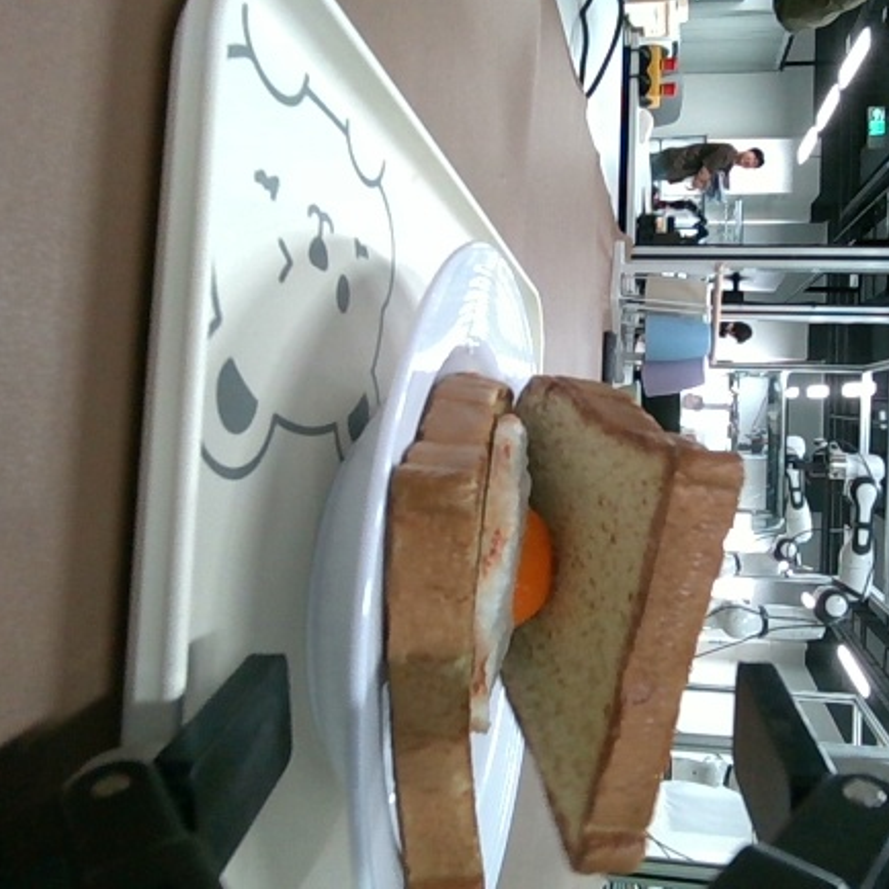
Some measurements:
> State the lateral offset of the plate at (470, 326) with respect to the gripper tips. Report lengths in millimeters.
left: 16 millimeters
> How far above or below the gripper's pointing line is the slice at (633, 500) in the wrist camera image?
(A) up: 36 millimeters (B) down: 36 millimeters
A
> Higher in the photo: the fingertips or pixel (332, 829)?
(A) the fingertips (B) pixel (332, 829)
A
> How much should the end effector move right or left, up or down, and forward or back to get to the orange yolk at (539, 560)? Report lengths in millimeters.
right: 4 millimeters; up: 13 millimeters; forward: 63 millimeters
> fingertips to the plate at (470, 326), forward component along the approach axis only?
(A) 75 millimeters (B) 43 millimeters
A
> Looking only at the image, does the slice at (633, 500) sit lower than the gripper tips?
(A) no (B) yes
A
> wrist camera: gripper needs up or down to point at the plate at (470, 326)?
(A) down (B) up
B
